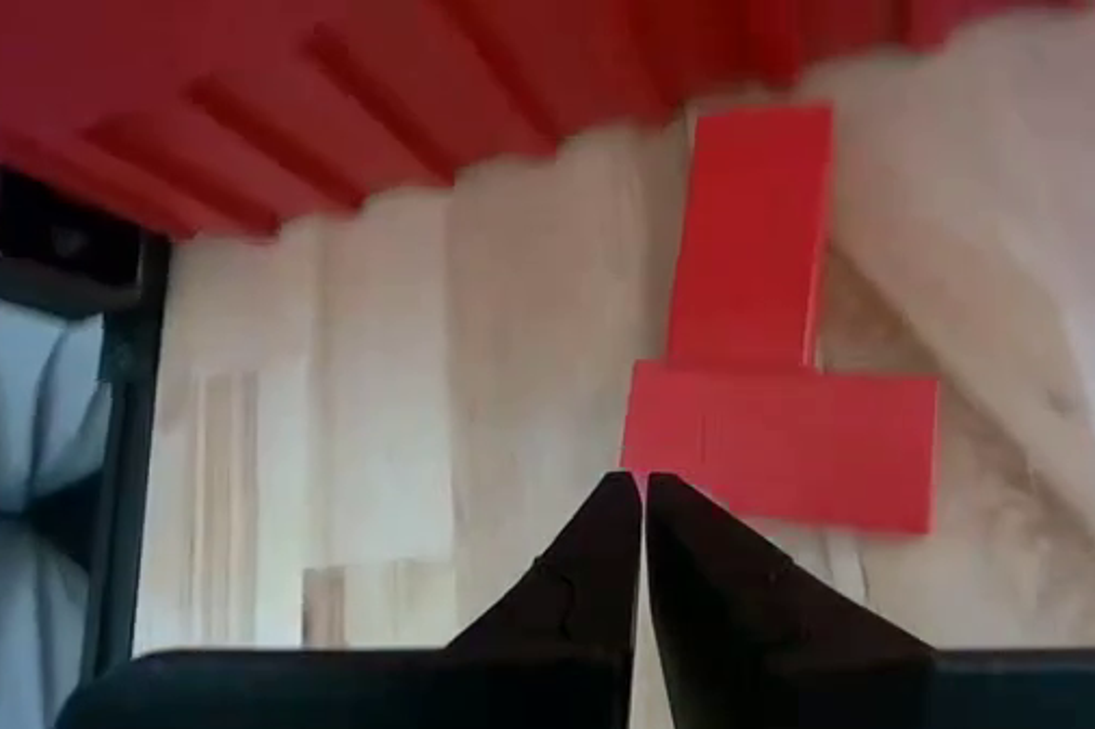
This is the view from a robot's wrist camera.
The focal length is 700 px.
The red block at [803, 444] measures 2.8 cm across.
